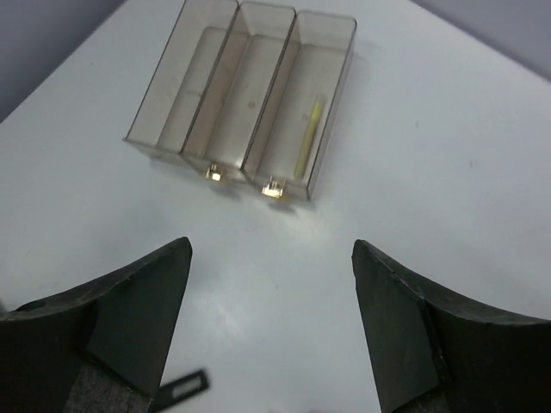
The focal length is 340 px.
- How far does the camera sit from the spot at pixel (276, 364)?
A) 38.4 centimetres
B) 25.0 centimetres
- A
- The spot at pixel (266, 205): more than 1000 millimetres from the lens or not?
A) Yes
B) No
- B
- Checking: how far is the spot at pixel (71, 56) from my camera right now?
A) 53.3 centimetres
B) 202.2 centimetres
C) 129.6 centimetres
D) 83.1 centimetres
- A
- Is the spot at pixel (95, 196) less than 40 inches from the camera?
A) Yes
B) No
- A
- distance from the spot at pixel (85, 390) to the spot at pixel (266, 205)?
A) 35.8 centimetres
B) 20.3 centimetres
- A
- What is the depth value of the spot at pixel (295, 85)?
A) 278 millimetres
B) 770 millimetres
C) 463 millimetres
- C
